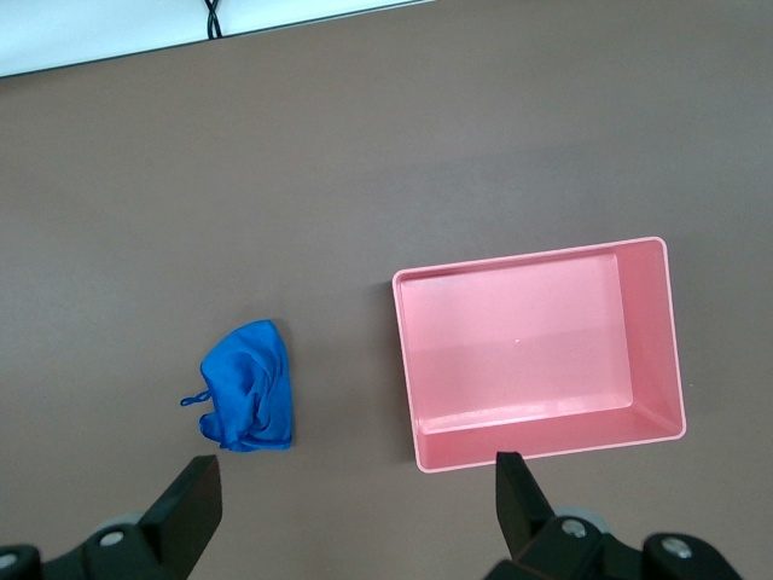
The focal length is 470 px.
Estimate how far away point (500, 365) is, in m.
0.65
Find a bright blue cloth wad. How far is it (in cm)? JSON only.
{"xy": [248, 387], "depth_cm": 62.1}
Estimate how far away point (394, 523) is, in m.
0.66
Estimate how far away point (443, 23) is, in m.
0.63
